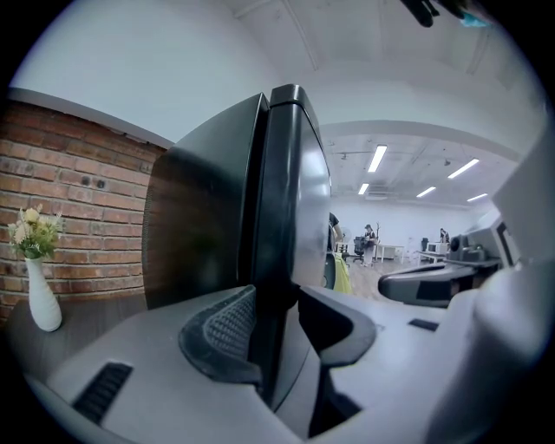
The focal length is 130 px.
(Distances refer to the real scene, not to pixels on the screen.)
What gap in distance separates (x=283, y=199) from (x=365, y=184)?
5.550 meters

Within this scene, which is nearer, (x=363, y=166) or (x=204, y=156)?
(x=204, y=156)

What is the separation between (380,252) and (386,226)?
109.1 cm

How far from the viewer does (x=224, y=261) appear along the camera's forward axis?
4.09 inches

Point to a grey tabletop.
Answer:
(96,316)

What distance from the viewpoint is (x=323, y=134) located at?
1.274 meters

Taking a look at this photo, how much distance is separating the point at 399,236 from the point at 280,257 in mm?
6383

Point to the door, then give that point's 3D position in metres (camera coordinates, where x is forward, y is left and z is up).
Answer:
[290, 200], at (0.095, -0.009, 0.015)

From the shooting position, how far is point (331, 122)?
1.079 m

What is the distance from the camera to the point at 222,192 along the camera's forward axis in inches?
4.33

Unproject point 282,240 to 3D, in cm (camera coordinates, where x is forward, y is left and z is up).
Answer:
(9.3, -0.3, -1.4)

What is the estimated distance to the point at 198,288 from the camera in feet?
0.364

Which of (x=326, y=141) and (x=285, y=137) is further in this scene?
(x=326, y=141)

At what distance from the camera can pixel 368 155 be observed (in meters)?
2.906

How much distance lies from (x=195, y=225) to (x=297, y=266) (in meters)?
0.104

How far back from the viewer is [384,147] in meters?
2.074

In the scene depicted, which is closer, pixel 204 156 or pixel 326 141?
pixel 204 156

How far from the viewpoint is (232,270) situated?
101 millimetres

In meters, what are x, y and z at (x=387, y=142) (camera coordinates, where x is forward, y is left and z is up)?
(2.266, -2.552, 1.842)
